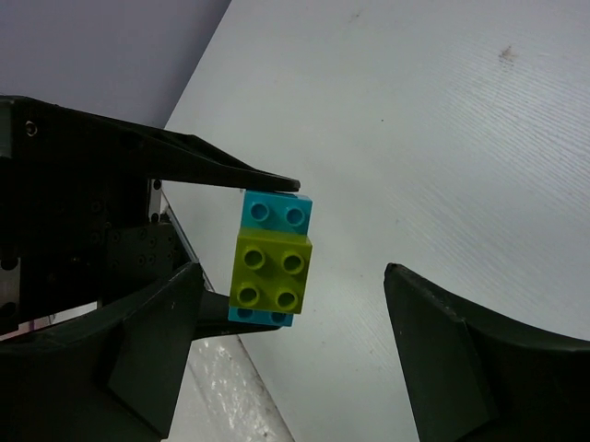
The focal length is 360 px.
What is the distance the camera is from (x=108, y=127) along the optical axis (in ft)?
0.480

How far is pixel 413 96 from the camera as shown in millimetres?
375

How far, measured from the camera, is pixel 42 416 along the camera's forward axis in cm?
6.1

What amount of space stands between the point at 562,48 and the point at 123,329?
37.4cm

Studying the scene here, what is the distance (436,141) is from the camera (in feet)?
1.156

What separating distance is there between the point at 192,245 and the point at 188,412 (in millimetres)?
251

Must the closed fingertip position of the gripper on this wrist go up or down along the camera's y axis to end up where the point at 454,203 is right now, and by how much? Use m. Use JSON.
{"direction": "up", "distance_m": 0.036}

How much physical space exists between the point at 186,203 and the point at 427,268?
1.388 ft

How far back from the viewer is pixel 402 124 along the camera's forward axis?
0.378 meters

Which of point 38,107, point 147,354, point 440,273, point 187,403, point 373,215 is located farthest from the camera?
point 187,403

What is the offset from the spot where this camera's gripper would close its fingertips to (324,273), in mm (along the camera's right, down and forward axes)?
(37, 40, 267)

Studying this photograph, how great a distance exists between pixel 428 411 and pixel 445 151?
293mm

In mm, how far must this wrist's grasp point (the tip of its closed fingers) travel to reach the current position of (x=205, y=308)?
60

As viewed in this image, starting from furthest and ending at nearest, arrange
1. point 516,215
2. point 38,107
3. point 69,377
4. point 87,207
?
1. point 516,215
2. point 87,207
3. point 38,107
4. point 69,377

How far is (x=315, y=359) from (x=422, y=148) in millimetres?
254

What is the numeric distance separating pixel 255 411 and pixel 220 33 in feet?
1.976

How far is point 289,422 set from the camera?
0.414m

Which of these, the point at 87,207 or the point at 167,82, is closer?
the point at 87,207

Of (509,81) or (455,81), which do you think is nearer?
(509,81)

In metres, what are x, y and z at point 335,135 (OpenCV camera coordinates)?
(0.052, -0.100, 0.434)

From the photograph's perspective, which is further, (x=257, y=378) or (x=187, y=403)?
(x=187, y=403)

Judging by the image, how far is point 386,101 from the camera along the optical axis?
1.295 ft

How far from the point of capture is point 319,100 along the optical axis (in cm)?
45.9

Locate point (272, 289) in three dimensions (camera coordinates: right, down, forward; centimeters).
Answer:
(-0.9, 3.1, 16.2)

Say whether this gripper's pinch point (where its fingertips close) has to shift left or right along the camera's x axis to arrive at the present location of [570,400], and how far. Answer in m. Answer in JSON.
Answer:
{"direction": "right", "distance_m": 0.040}

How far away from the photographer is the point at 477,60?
0.337 m

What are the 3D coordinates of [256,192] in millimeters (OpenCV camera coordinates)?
(-16, -12, 165)
